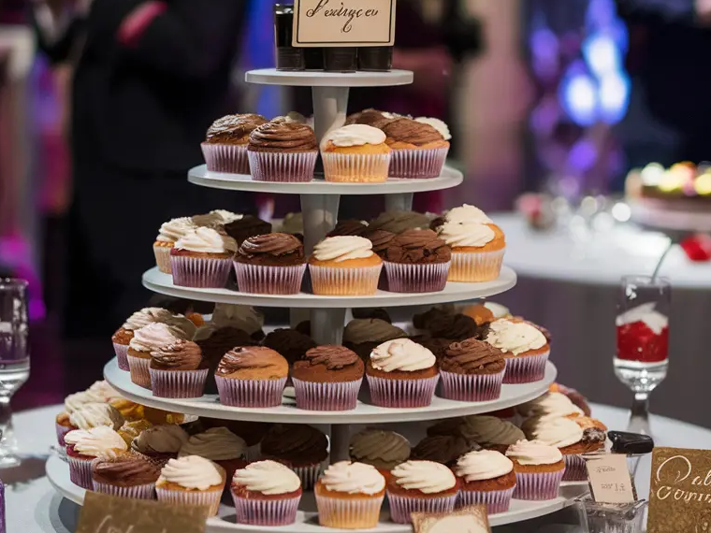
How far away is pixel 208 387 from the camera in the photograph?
2366 mm

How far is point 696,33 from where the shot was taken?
18.3 ft

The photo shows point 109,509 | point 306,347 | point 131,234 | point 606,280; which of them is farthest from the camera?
point 131,234

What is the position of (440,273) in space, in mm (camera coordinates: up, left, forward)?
(-11, -137, 2200)

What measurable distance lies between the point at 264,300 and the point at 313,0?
1.60ft

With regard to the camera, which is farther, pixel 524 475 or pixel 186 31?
pixel 186 31

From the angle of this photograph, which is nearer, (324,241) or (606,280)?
(324,241)

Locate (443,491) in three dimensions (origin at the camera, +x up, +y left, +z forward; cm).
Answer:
(-33, -13, 201)

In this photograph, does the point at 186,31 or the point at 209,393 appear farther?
the point at 186,31

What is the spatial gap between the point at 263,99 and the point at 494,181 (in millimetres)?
3063

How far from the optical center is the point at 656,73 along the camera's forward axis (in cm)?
575

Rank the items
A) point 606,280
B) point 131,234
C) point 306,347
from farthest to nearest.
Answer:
point 131,234 → point 606,280 → point 306,347

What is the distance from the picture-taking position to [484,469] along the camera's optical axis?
2.06 m

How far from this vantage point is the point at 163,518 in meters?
1.86

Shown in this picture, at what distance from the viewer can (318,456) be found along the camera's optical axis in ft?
7.05

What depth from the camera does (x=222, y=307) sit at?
2.39m

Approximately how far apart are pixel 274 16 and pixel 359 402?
65cm

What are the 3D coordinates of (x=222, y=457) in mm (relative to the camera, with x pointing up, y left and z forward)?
(-300, 209, 2129)

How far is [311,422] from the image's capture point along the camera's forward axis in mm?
2001

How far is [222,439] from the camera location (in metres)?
2.14

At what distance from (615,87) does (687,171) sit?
4.48m

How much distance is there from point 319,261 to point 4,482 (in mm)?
765

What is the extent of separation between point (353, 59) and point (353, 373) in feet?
1.68
